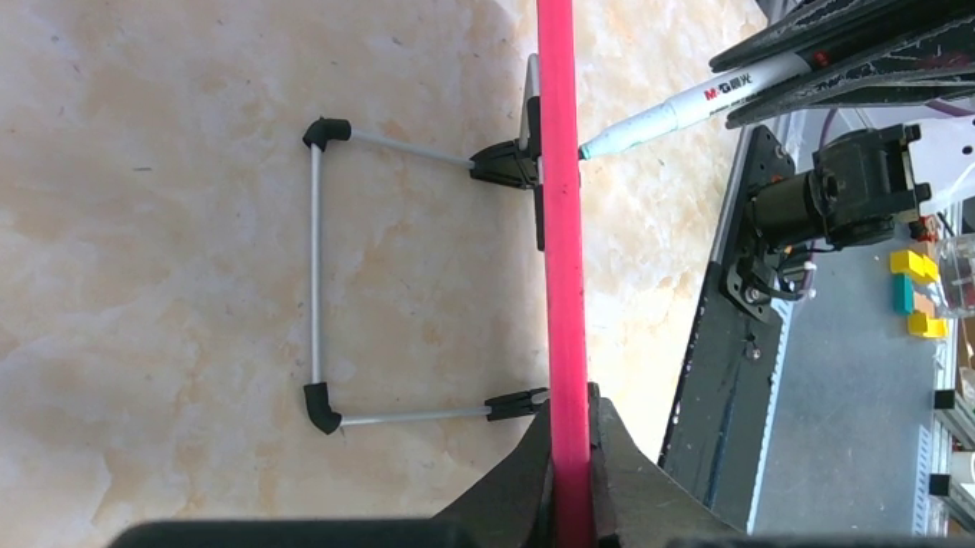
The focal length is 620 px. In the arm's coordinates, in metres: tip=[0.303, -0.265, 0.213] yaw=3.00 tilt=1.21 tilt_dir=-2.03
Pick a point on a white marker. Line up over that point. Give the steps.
White marker: pixel (721, 92)
Going straight down, the gripper lands at: (312, 442)
Error right in the picture ~ 0.040 m
Error up in the picture ~ 0.096 m
Picture right, in the arm's axes = (cos(yaw), sin(yaw)) = (cos(3.00), sin(3.00)) = (-0.990, 0.141)
Picture up, in the arm's axes = (-sin(yaw), cos(yaw)) = (-0.141, -0.990)
Move = error right * picture right + error up * picture up = 0.040 * (-0.990, 0.141) + 0.096 * (-0.141, -0.990) = (-0.053, -0.089) m
New position = tip + move = (0.303, -0.265) + (-0.053, -0.089) = (0.250, -0.354) m
Length of the move = sqrt((-0.053)**2 + (-0.089)**2) = 0.104 m
Lined up before the move (within 0.02 m)? 0.104 >= 0.02, so no
